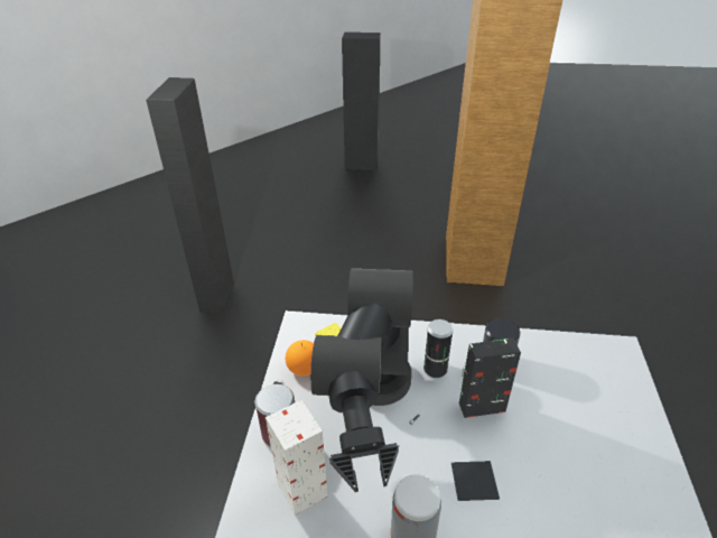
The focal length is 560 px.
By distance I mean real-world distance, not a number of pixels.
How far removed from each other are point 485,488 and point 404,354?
0.28 metres

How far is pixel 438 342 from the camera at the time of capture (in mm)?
1150

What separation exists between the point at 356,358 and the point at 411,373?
283 mm

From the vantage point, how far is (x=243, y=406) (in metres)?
2.10

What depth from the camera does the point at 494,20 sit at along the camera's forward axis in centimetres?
190.7

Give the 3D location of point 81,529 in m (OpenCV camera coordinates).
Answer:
(-0.865, 0.813, 1.741)

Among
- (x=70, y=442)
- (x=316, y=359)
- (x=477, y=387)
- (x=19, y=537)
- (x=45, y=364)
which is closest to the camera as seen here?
(x=316, y=359)

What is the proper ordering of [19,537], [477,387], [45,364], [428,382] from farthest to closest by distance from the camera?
1. [45,364]
2. [19,537]
3. [428,382]
4. [477,387]

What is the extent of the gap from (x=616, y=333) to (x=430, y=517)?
1826 mm

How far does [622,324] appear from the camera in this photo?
7.966 ft

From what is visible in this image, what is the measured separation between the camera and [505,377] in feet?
3.54

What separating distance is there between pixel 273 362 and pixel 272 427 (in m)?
0.38

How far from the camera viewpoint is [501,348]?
1.05 meters

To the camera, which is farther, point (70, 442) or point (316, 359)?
point (70, 442)

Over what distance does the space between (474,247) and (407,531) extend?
5.787 feet

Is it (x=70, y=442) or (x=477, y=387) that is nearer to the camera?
(x=477, y=387)

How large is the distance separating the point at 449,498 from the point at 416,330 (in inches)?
16.79

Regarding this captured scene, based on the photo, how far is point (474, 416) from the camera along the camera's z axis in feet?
3.75

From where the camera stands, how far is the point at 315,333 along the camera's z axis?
1.29 meters

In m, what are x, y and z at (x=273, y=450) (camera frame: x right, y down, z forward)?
(-0.143, 0.306, 0.944)

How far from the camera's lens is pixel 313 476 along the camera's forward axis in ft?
3.11

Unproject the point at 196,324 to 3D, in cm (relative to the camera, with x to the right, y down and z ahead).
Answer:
(-70.9, 24.3, 244.5)

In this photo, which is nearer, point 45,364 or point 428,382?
point 428,382
